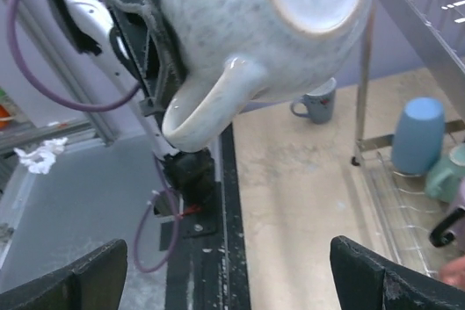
Question: Suppose the lens faces south horizontally: is the mug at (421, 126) more to the east or west of the image centre?
Answer: west

Question: Taking x as the pixel column, increasing rightward, which object would argmax over x return: the cup or the mug?
Answer: the mug

